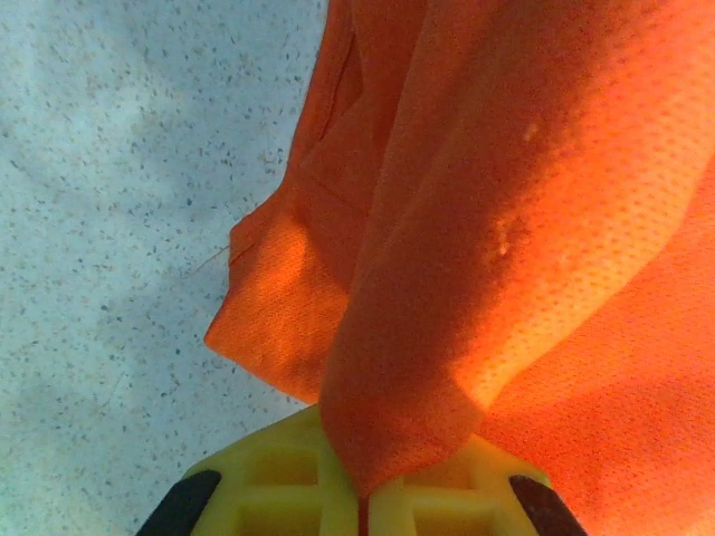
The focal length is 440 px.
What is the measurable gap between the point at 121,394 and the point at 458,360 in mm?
228

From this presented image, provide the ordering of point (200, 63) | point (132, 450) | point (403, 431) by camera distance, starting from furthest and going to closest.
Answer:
point (132, 450)
point (200, 63)
point (403, 431)

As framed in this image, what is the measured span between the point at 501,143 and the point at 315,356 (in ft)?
0.39

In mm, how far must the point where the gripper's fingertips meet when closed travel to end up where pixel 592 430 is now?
51

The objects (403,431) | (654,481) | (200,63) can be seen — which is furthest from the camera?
(200,63)

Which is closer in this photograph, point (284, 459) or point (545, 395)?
point (284, 459)

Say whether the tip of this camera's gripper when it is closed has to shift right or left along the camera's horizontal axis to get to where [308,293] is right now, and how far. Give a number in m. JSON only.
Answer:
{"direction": "left", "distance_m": 0.019}

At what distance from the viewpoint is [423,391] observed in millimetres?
61

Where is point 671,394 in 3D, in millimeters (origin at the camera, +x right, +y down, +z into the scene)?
(68, 28, 93)

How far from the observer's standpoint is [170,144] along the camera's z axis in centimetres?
20.8

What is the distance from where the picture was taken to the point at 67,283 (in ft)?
0.78

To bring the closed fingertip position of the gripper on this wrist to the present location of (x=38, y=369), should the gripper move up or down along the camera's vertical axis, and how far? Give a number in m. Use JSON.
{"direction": "down", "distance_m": 0.025}

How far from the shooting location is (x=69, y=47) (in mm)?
225

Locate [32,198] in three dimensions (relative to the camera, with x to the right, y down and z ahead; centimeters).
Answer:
(-18.4, -3.9, 24.3)

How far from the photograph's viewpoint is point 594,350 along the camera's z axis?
0.10 m

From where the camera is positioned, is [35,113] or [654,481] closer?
[654,481]

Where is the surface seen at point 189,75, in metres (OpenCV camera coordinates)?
(-0.078, -0.090, 0.201)

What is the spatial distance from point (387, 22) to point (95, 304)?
0.666ft

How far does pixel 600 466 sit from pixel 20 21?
32.9cm

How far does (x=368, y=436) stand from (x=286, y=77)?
163 millimetres

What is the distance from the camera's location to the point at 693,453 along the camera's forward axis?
9.2 centimetres

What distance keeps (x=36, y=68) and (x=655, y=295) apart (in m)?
0.30

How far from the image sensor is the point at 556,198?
56 mm

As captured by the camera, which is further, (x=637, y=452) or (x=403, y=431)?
(x=637, y=452)

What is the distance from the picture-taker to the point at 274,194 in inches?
7.38

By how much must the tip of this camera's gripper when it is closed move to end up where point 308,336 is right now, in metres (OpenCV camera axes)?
(-0.019, -0.009, 0.068)

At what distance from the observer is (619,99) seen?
52 mm
